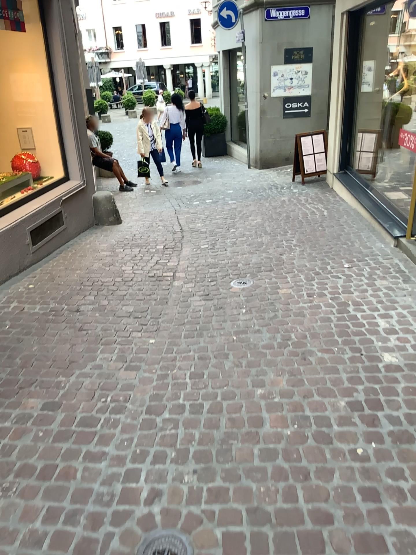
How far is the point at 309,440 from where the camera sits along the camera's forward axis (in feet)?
7.07

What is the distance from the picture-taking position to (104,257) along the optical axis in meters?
4.86

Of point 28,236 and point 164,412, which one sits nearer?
point 164,412

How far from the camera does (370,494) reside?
1.85 metres

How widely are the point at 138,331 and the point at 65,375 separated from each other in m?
0.67

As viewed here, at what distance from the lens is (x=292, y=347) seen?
2973 millimetres

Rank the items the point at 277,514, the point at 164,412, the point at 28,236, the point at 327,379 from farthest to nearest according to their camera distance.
the point at 28,236 → the point at 327,379 → the point at 164,412 → the point at 277,514

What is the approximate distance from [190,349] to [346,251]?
2.27 meters

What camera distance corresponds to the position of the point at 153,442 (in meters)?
2.22

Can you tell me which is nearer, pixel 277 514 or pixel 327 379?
pixel 277 514

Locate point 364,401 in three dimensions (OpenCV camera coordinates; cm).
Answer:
(82, 67, 239)

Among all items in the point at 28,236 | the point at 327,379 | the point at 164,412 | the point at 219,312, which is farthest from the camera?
the point at 28,236

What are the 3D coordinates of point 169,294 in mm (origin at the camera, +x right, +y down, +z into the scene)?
(-325, 200, 3926)

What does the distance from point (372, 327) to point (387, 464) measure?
128 cm

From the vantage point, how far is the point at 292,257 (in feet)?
14.9

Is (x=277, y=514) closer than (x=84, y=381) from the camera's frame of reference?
Yes

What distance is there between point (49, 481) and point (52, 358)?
1.09 m

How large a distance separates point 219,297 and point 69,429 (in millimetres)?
1788

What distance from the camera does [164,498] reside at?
1890 millimetres

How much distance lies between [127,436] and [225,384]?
2.10ft

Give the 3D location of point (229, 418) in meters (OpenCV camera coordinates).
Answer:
(0.11, 0.75, 2.34)

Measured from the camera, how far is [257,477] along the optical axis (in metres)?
1.96

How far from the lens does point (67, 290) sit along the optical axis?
4.05 m
